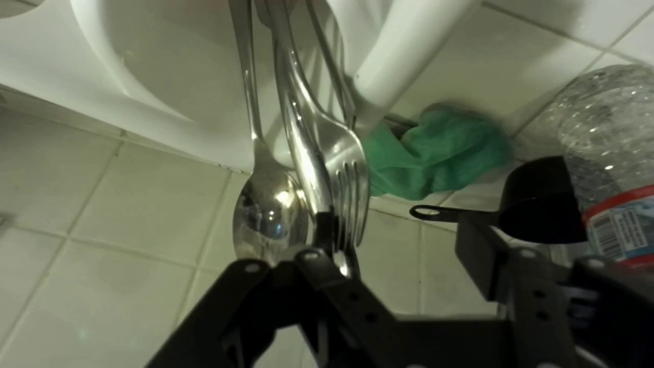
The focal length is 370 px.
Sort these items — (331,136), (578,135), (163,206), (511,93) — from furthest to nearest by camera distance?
(163,206) > (511,93) > (578,135) > (331,136)

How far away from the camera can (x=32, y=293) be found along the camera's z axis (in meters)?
0.299

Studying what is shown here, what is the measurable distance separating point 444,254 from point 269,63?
31.6cm

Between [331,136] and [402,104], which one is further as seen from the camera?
[402,104]

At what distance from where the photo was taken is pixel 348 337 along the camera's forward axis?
8.5 cm

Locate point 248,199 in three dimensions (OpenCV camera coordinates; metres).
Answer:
(-0.039, 0.007, 0.182)

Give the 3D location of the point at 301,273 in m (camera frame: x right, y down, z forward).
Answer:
(-0.009, 0.027, 0.115)

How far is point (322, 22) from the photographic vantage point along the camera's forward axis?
15.2 centimetres

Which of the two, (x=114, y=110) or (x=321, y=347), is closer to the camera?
(x=321, y=347)

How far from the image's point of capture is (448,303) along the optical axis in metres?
0.394

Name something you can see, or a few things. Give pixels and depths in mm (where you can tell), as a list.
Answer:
- black measuring cup (536, 205): 316 mm
- fork (348, 164): 159 mm
- clear bottle (617, 122)
- spoon (270, 210): 177 mm
- green cloth (439, 151): 293 mm

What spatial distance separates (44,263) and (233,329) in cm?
30.8

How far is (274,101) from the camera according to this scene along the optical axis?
186mm

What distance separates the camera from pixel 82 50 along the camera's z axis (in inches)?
6.61

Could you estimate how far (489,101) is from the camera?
0.283 metres

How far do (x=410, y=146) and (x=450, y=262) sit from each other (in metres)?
0.184

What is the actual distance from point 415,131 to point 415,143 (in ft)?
0.033

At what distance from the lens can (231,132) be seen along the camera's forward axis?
0.632 ft
